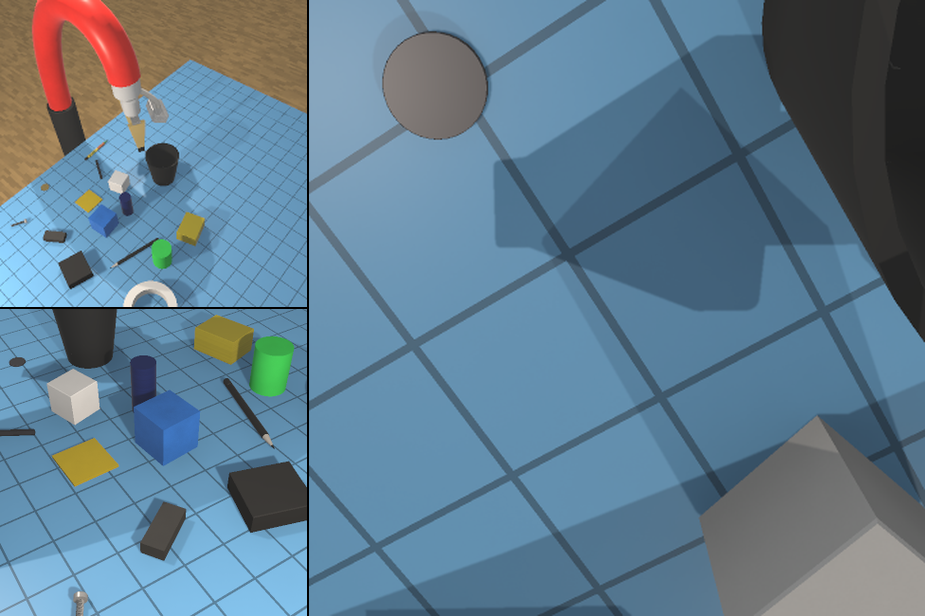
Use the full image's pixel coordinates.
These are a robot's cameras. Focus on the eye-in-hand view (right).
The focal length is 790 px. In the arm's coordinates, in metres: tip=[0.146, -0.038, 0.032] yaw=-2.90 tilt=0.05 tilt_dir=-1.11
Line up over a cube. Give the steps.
Cube: pixel (826, 537)
Where the gripper would land: (559, 238)
Error right in the image: about 0.054 m
Error up in the image: about -0.052 m
Image right, in the arm's axes = (cos(yaw), sin(yaw)) = (cos(-2.90), sin(-2.90)) = (-0.971, -0.239)
Image up, in the arm's axes = (-sin(yaw), cos(yaw)) = (0.239, -0.971)
Move = error right * image right + error up * image up = 0.054 * (-0.971, -0.239) + (-0.052) * (0.239, -0.971) = (-0.065, 0.038) m
Goal = tip + move = (0.146, -0.038) + (-0.065, 0.038) = (0.081, 0.000) m
Distance to move = sqrt((-0.065)^2 + 0.038^2) = 0.075 m
Lined up before the move (within 0.02 m)? 0.075 >= 0.02, so no
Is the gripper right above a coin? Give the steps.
Coin: pixel (435, 84)
Where the gripper would land: (559, 238)
Error right in the image: about -0.024 m
Error up in the image: about 0.033 m
Image right, in the arm's axes = (cos(yaw), sin(yaw)) = (cos(-2.90), sin(-2.90)) = (-0.971, -0.239)
Image up, in the arm's axes = (-sin(yaw), cos(yaw)) = (0.239, -0.971)
Move = error right * image right + error up * image up = -0.024 * (-0.971, -0.239) + 0.033 * (0.239, -0.971) = (0.031, -0.026) m
Goal = tip + move = (0.146, -0.038) + (0.031, -0.026) = (0.177, -0.064) m
Distance to move = sqrt(0.031^2 + (-0.026)^2) = 0.040 m
Lined up (within 0.02 m)? 0.040 >= 0.02, so no
